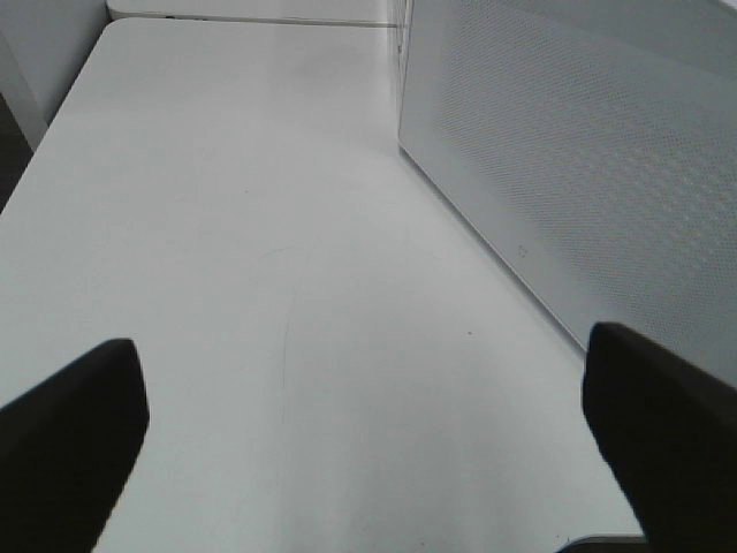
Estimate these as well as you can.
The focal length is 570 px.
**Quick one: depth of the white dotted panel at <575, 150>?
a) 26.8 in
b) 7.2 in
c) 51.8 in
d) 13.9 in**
d

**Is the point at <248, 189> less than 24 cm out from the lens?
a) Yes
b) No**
b

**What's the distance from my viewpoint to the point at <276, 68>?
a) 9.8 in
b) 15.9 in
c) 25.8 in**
c

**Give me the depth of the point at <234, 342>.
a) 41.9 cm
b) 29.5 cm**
a

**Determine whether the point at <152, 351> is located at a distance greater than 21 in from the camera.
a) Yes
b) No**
b

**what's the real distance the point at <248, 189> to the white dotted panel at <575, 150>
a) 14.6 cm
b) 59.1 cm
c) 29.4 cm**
c

